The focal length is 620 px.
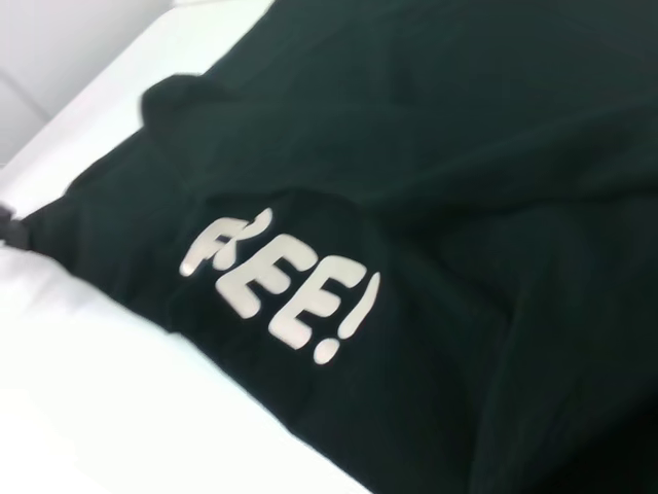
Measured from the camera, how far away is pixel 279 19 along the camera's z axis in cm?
60.7

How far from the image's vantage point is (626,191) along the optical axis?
0.277m

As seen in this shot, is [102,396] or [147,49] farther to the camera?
[147,49]

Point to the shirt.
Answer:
[463, 206]

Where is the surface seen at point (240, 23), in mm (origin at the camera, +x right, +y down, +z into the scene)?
(-101, -239, 663)

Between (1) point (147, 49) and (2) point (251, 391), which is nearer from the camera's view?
(2) point (251, 391)

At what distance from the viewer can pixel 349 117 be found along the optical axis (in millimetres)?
415

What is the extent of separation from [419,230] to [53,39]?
701 millimetres

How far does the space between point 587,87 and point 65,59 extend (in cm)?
72.8

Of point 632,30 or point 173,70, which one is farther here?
point 173,70

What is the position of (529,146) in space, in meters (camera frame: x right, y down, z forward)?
(0.096, -0.051, 0.310)

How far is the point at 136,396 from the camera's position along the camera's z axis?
0.341 metres

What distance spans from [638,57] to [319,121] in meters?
0.198

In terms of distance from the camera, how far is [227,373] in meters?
0.315

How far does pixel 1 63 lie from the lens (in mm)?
791

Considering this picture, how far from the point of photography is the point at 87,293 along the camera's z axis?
1.453ft

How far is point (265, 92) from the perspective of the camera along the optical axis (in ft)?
1.683

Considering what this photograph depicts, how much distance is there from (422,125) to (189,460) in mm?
226
